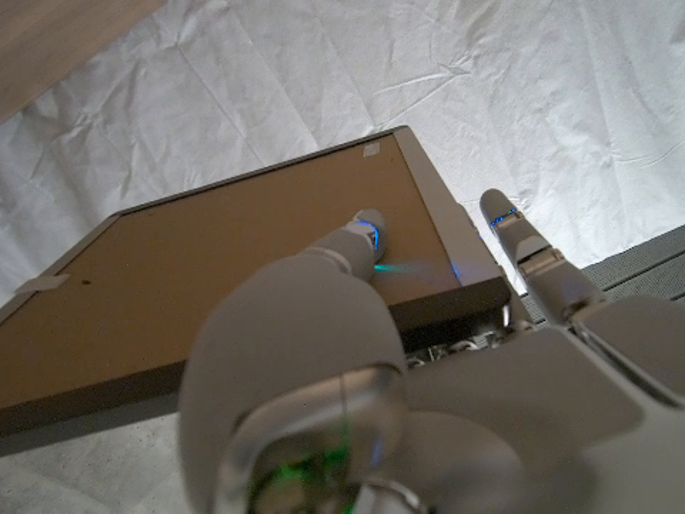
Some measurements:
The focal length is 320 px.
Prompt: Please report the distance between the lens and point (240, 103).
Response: ~63.2 centimeters

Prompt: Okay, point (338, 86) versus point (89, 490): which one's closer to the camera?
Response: point (338, 86)

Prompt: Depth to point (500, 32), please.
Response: ~55.5 centimeters

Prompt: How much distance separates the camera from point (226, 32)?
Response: ~58.7 centimeters

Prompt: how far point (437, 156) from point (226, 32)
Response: ~43.0 centimeters

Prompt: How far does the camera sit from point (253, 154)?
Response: ~66.9 centimeters

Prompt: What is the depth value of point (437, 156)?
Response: ~64.6 centimeters

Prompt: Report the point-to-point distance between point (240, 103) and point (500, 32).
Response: ~48.9 centimeters

